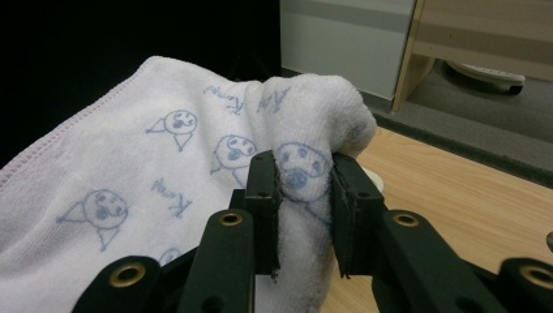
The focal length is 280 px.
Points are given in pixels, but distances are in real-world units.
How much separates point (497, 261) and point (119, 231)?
1.182 feet

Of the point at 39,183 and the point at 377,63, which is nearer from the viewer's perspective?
the point at 39,183

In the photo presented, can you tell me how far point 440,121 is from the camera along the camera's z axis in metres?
1.375

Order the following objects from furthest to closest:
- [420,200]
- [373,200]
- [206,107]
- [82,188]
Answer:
[420,200]
[206,107]
[82,188]
[373,200]

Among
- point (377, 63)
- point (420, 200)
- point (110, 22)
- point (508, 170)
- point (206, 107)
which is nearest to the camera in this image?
point (206, 107)

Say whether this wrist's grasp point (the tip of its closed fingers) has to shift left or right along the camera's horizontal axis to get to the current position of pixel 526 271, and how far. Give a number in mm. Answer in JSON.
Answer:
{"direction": "right", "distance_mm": 42}

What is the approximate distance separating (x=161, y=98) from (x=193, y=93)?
20mm

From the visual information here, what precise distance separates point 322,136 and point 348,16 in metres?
1.385

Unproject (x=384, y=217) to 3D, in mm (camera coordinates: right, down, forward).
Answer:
(27, 15, 71)

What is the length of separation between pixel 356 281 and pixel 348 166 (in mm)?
246

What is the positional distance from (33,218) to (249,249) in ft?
0.403

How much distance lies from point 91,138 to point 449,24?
4.403 ft

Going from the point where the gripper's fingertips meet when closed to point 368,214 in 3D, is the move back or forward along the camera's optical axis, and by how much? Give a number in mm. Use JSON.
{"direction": "back", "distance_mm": 38}

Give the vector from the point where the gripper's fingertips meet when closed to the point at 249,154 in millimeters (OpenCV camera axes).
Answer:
(-20, -7, 10)

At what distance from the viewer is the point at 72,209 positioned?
12.3 centimetres

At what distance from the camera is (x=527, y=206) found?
344mm

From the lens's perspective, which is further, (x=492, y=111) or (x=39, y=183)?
(x=492, y=111)

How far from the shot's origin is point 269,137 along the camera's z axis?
0.372 feet

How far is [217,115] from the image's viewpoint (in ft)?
0.481

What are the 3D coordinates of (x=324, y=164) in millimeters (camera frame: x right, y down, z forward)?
(16, 3, 94)

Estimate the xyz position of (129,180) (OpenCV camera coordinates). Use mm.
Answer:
(-68, 11, 131)

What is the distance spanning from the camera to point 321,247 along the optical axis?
89 millimetres

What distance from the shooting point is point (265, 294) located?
0.284ft

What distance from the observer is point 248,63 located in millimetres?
1380

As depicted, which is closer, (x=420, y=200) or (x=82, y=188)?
(x=82, y=188)

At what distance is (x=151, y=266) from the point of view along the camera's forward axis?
0.060m

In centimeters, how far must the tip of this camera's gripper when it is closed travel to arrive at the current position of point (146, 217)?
6.4
